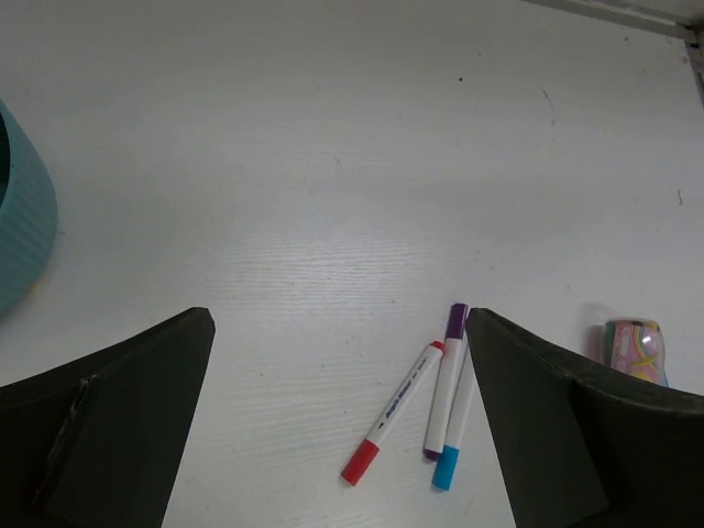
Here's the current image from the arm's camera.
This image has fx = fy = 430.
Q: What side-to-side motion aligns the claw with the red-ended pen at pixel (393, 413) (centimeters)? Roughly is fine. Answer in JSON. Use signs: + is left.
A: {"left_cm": -3}
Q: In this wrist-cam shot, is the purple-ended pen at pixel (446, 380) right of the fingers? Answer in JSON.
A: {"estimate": true}
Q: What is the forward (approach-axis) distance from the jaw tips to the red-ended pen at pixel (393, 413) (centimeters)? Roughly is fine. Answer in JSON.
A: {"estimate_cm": 4}
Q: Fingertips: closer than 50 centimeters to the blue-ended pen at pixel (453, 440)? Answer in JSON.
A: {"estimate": true}
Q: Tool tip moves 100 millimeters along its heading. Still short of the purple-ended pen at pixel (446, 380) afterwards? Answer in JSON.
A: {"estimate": false}
